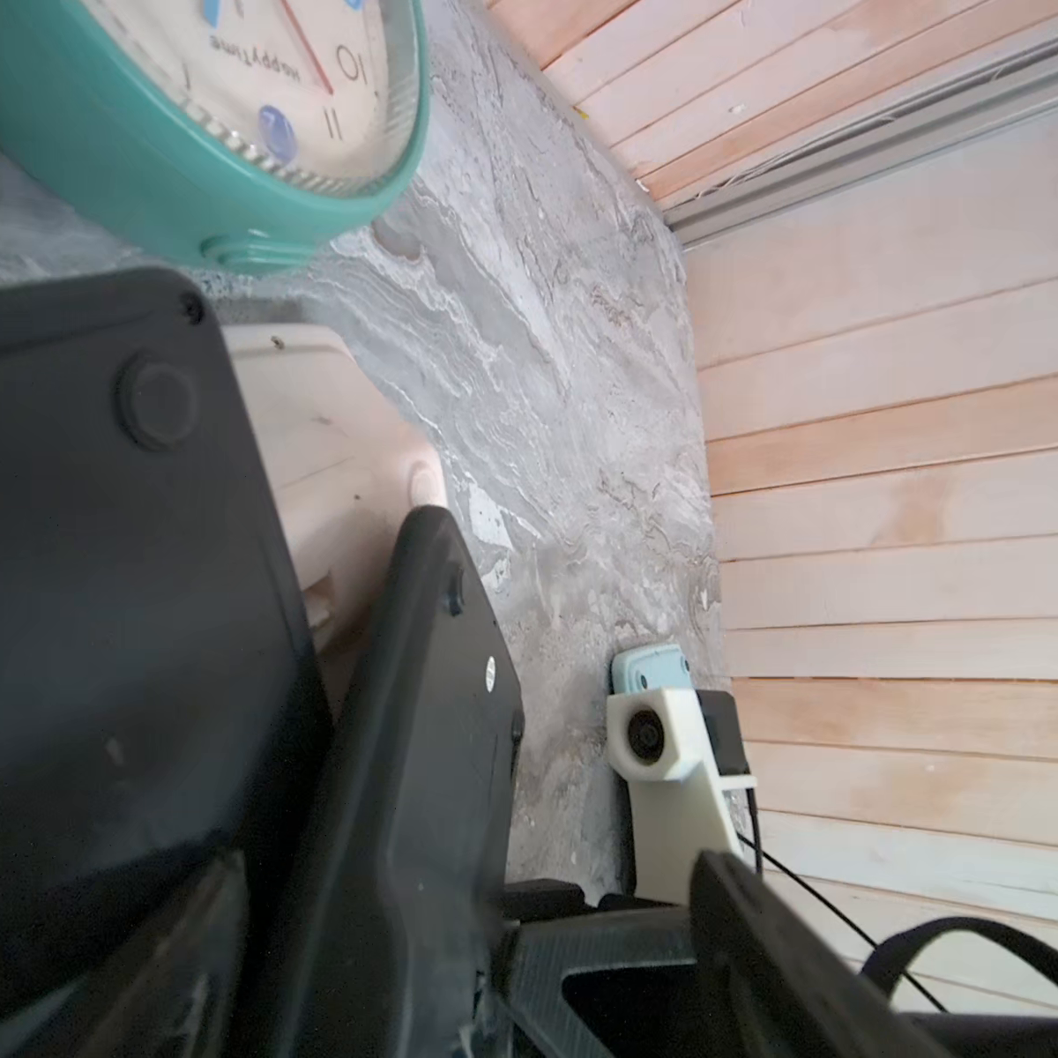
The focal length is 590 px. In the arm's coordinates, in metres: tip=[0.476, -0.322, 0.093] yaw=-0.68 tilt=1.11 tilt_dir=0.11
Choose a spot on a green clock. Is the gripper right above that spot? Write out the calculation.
Green clock: at (221, 126)
Spot straight below the gripper: (366, 855)
Error right in the picture ~ -0.038 m
Error up in the picture ~ 0.123 m
Picture right, in the arm's axes = (cos(yaw), sin(yaw)) = (cos(-0.68), sin(-0.68)) = (0.778, -0.629)
Picture up, in the arm's axes = (-sin(yaw), cos(yaw)) = (0.629, 0.778)
Move = error right * picture right + error up * picture up = -0.038 * (0.778, -0.629) + 0.123 * (0.629, 0.778) = (0.048, 0.120) m
Target = tip + move = (0.476, -0.322) + (0.048, 0.120) = (0.524, -0.202) m
Distance to move = sqrt(0.048**2 + 0.120**2) = 0.129 m
Lined up (within 0.02 m)? 0.129 >= 0.02, so no
